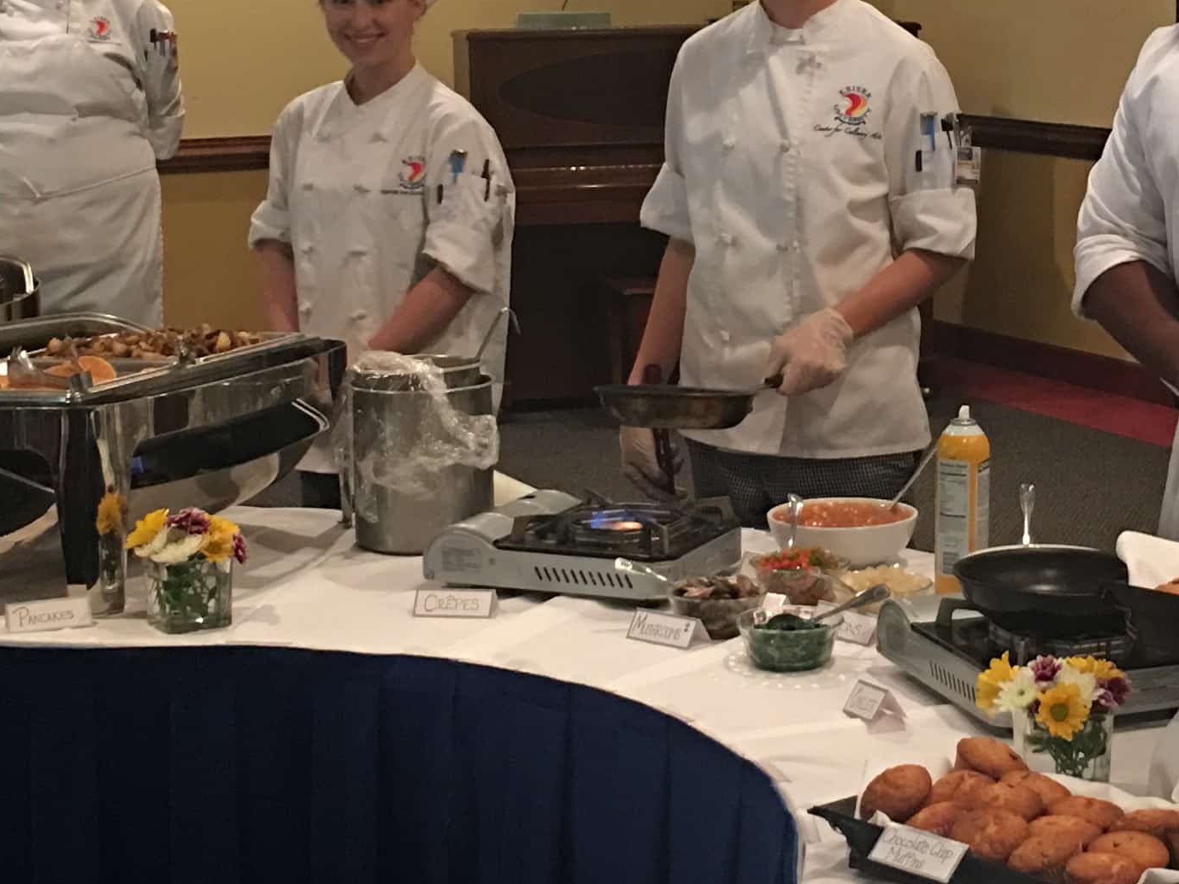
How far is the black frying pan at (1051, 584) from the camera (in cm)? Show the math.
Edges: (955, 574), (1126, 574)
True span ≈ 15.3 cm
Span in the image = 1126 − 955 = 171 px
Focal length ≈ 2740 px
Depth = focal length × true span ÷ span in the image = 2740 × 15.3 ÷ 171 = 245.2 cm
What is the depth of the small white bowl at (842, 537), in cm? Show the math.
Edges: (768, 528), (913, 528)
True span ≈ 15.4 cm
Span in the image = 913 − 768 = 145 px
Depth = focal length × true span ÷ span in the image = 2740 × 15.4 ÷ 145 = 291.0 cm
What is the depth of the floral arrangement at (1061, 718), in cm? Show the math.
Edges: (976, 690), (1129, 690)
True span ≈ 12.3 cm
Span in the image = 1129 − 976 = 153 px
Depth = focal length × true span ÷ span in the image = 2740 × 12.3 ÷ 153 = 220.3 cm
